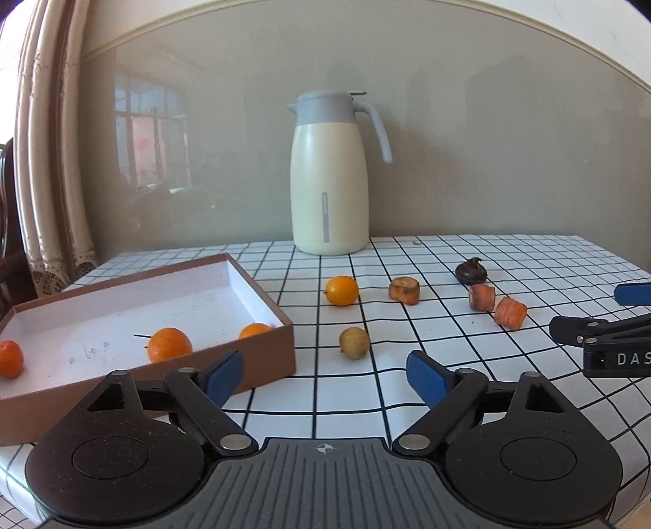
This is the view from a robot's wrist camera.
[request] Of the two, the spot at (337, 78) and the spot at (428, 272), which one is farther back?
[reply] spot at (337, 78)
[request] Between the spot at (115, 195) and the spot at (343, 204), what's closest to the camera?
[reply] spot at (343, 204)
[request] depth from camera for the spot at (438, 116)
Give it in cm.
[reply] 53.5
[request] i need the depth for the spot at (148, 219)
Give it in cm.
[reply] 61.2
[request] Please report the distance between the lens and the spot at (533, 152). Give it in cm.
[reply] 54.8
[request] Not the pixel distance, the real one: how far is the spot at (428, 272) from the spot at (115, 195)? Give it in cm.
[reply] 70.4
